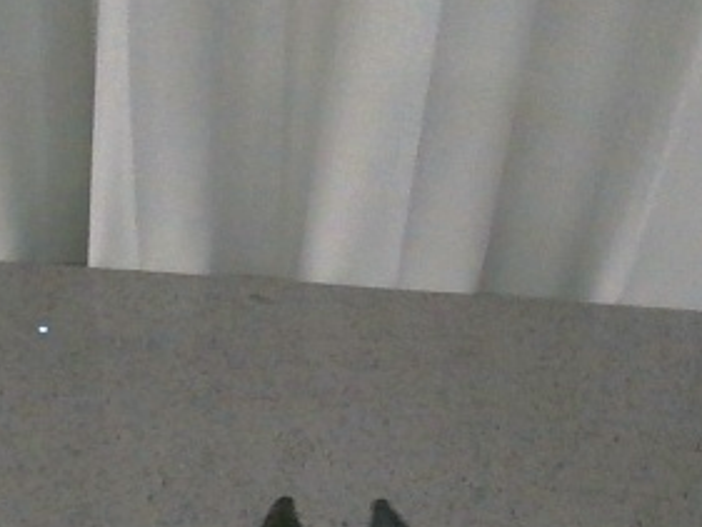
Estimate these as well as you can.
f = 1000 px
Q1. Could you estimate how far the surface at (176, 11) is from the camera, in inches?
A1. about 23.4 inches

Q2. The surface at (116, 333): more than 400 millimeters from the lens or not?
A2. yes

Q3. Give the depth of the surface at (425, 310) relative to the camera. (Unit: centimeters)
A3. about 66.8 centimeters

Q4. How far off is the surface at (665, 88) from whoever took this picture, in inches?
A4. about 24.5 inches

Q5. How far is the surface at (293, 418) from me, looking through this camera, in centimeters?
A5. about 54.9 centimeters

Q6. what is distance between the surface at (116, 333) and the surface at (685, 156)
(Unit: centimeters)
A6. about 36.4 centimeters

